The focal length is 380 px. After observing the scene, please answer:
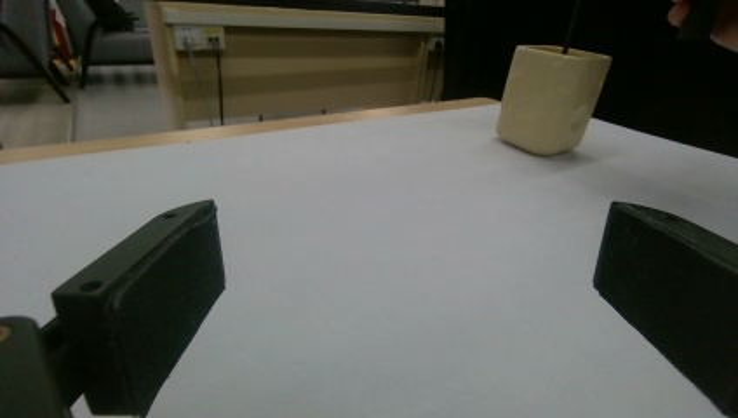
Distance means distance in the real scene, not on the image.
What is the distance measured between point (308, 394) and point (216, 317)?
6.7cm

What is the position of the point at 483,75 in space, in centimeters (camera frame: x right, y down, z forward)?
(39.0, -45.7, 129.1)

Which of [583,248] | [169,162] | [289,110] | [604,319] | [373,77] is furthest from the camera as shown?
[373,77]

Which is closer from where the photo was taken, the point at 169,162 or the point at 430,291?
the point at 430,291

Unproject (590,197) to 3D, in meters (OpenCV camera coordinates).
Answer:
(0.210, -0.011, 0.356)

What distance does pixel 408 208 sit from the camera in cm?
31.1

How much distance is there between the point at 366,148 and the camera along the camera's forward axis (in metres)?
0.417

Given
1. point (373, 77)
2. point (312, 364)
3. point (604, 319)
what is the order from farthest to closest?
1. point (373, 77)
2. point (604, 319)
3. point (312, 364)

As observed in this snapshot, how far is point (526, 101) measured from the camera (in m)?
0.422

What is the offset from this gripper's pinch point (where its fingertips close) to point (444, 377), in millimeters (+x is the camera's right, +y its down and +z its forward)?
(26, 77, 65)

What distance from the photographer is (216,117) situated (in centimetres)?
154.0

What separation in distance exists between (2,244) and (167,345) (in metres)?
0.244

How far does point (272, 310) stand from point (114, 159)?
0.796 feet

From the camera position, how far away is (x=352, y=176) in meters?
0.353

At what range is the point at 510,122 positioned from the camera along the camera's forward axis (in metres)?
0.446

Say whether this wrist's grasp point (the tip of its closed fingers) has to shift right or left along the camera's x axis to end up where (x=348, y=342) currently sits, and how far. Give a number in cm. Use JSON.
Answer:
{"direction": "left", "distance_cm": 2.0}

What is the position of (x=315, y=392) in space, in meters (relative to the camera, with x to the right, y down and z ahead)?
(-0.023, 0.080, 0.165)

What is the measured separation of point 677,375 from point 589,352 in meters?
0.042

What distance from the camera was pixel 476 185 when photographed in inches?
14.10

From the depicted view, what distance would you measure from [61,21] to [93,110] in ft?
4.071

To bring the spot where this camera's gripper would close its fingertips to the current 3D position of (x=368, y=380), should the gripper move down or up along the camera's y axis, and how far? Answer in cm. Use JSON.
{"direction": "down", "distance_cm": 7.6}

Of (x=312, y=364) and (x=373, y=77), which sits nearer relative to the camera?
(x=312, y=364)

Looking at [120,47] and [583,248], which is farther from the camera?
[120,47]

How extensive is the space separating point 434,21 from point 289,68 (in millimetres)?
724

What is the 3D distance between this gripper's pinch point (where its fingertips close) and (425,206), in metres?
0.209

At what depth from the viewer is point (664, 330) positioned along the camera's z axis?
0.077 metres

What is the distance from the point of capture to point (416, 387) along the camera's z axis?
0.171m
